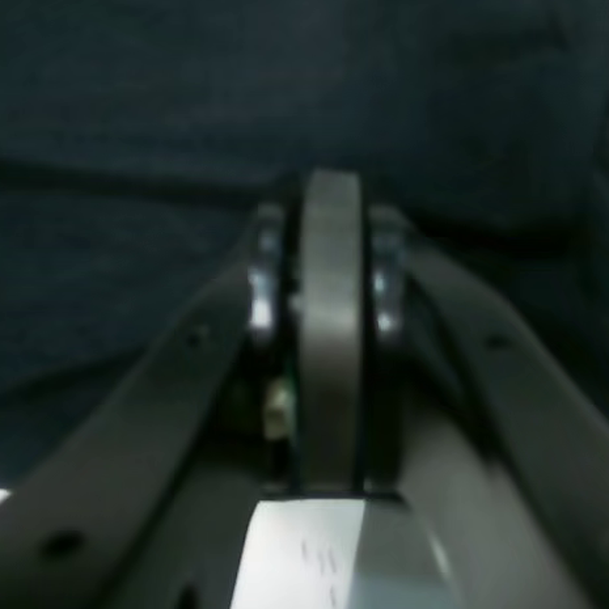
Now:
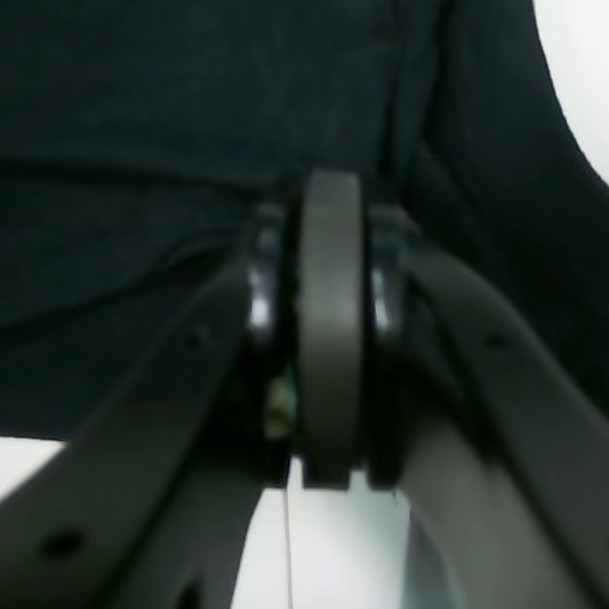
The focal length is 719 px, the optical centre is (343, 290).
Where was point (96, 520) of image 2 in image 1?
on the gripper
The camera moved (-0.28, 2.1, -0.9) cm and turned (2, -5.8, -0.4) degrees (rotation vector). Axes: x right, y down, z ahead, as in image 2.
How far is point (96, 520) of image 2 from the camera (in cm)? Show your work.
Match in image 1: it moves with the camera, so can't triangulate
Depth ≈ 6.1 cm
